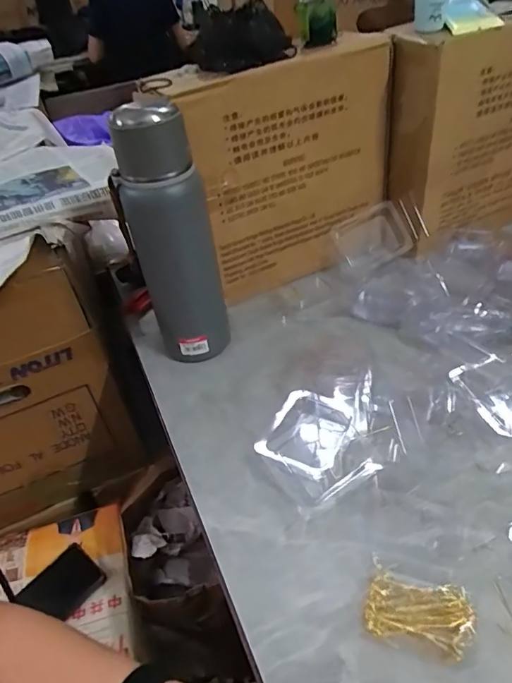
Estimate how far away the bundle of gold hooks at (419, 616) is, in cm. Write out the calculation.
Edge pixels: (364, 596), (475, 631)
Actual size ≈ 8.1 cm
Size in pixels = √((475 − 364)² + (631 − 596)²) = 116 px
Focal length ≈ 480 px
Distance from the camera = focal length × actual size / size in pixels = 480 × 8.1 / 116 = 33.5 cm
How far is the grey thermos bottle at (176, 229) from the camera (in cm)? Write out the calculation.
Edge pixels: (131, 102), (207, 359)
Actual size ≈ 28.4 cm
Size in pixels = √((207 − 131)² + (359 − 102)²) = 268 px
Distance from the camera = focal length × actual size / size in pixels = 480 × 28.4 / 268 = 50.9 cm
